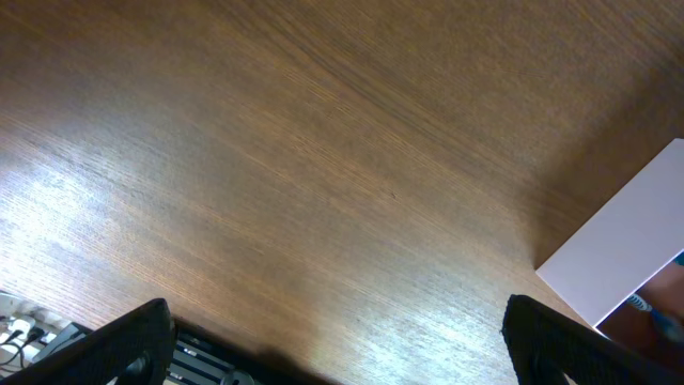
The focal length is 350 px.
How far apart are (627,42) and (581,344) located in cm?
37.0

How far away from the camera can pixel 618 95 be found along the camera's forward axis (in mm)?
330

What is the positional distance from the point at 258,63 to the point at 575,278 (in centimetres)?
37.0

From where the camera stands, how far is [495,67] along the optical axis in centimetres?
32.1

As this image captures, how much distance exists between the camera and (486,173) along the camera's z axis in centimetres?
35.2

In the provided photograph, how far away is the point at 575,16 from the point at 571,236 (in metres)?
0.220

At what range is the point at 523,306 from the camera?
0.286 ft

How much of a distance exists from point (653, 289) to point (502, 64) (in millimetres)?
319

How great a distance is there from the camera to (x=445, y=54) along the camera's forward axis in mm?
317

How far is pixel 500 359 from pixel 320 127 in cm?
35.7

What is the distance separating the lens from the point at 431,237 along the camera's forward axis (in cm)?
37.3

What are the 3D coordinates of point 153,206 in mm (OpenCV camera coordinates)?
(-198, 14, 359)

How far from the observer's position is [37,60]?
1.031 feet

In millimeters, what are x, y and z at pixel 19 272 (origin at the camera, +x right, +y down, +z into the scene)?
(-358, 87, 380)

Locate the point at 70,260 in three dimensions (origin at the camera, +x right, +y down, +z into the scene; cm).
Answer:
(-30.0, 7.3, 37.6)

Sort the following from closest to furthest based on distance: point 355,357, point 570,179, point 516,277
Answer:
point 570,179 < point 516,277 < point 355,357

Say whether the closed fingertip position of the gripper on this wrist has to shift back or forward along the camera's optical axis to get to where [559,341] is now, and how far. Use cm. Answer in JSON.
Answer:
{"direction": "back", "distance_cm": 2.3}

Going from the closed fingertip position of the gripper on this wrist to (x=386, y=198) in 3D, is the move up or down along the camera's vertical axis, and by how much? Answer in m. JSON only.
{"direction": "up", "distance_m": 0.029}

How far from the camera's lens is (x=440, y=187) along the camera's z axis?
0.356m

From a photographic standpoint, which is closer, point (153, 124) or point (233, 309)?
point (153, 124)

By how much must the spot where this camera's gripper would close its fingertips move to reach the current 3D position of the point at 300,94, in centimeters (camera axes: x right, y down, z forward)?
(-3.9, -12.7, 23.1)

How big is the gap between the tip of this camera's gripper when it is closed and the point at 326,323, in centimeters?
33.3

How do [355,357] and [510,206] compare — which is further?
[355,357]

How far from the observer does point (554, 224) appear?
0.370 metres

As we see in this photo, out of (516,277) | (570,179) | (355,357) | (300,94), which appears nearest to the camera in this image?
(300,94)

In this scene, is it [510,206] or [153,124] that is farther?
[510,206]

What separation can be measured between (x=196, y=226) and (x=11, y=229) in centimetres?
19.6
